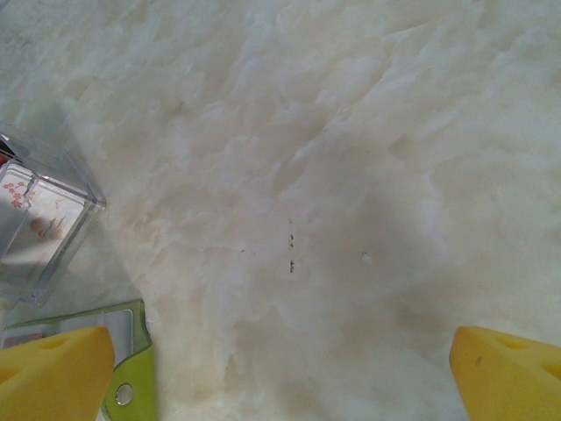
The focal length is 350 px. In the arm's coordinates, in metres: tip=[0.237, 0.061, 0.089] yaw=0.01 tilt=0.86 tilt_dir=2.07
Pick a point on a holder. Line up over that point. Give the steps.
Holder: pixel (138, 346)
Spot straight below the gripper: (363, 331)
Error right in the image ≈ -0.143 m
Error up in the image ≈ -0.012 m
Image right, in the arm's axes = (cos(yaw), sin(yaw)) = (cos(0.01), sin(0.01)) = (1.000, 0.010)
Image up, in the arm's axes = (-sin(yaw), cos(yaw)) = (-0.010, 1.000)
Move = error right × image right + error up × image up = -0.143 × (1.000, 0.010) + (-0.012) × (-0.010, 1.000) = (-0.143, -0.013) m
Goal = tip + move = (0.237, 0.061) + (-0.143, -0.013) = (0.094, 0.048) m
Distance to move = √((-0.143)² + (-0.013)²) = 0.144 m
Lined up already (within 0.02 m)? 0.144 ≥ 0.02, so no
